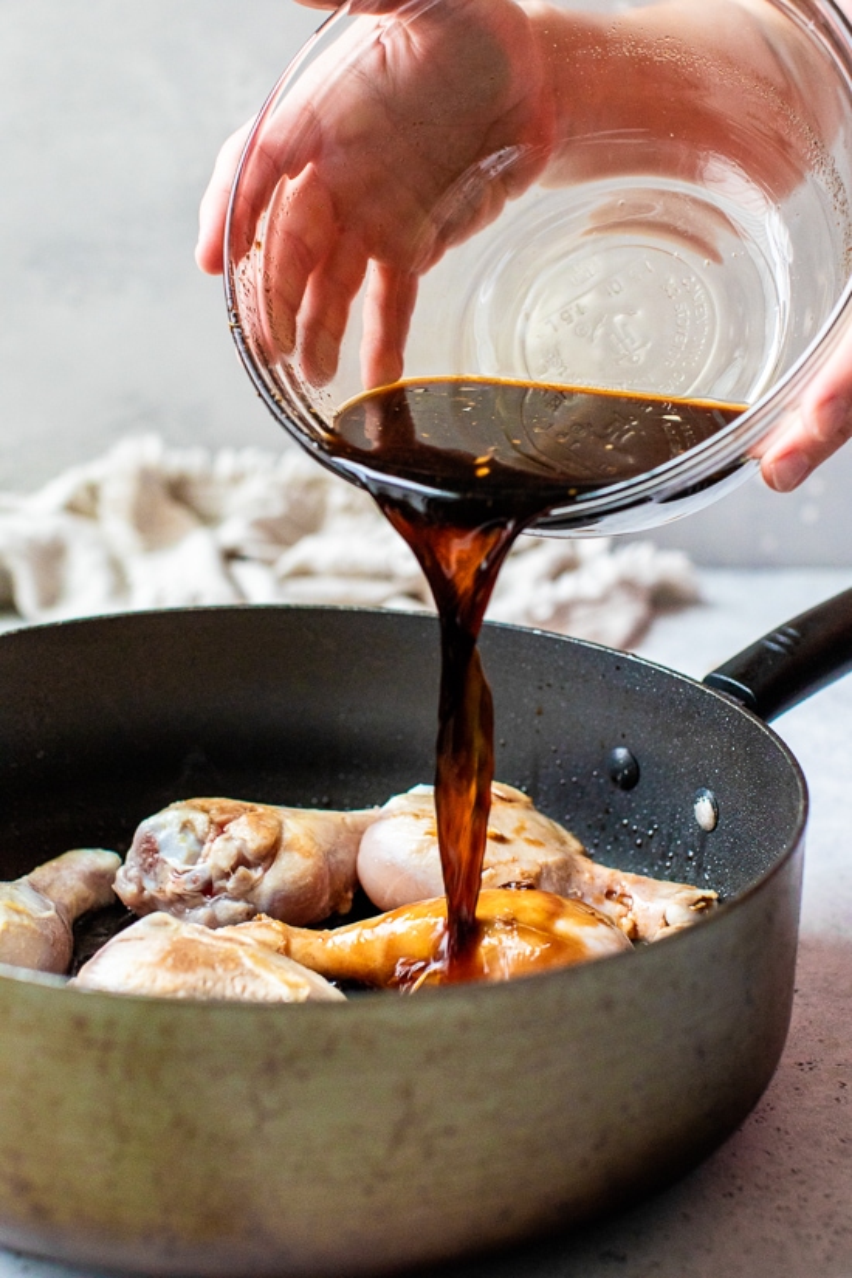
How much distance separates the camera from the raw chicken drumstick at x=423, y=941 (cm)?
62 centimetres
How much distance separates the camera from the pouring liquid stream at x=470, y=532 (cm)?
58 centimetres
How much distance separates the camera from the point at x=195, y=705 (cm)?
76 centimetres
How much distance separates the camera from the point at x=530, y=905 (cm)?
61 centimetres
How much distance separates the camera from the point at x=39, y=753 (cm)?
73 centimetres
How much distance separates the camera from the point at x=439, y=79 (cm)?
61 centimetres
